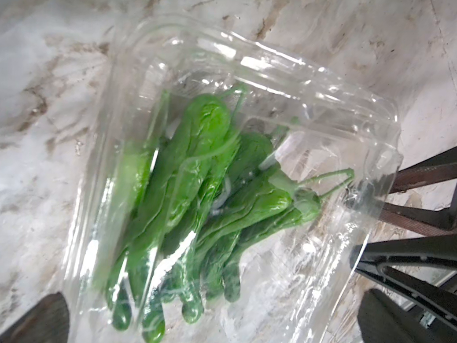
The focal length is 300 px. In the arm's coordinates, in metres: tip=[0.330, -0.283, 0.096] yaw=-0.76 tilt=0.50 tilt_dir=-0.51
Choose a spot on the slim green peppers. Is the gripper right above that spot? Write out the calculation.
Slim green peppers: pixel (191, 183)
Spot straight below the gripper: (170, 225)
Gap right in the picture ≈ 0.010 m
Gap up in the picture ≈ 0.017 m
Picture right, in the arm's axes = (cos(yaw), sin(yaw)) = (cos(-0.76), sin(-0.76)) = (0.725, -0.689)
Picture up, in the arm's axes = (-sin(yaw), cos(yaw)) = (0.689, 0.725)
Move = gap right × picture right + gap up × picture up = 0.010 × (0.725, -0.689) + 0.017 × (0.689, 0.725) = (0.019, 0.005) m
New position = tip + move = (0.330, -0.283) + (0.019, 0.005) = (0.349, -0.278) m
Distance to move = √(0.019² + 0.005²) = 0.01965 m
Lined up (within 0.02 m)? 0.01965 < 0.02, so yes
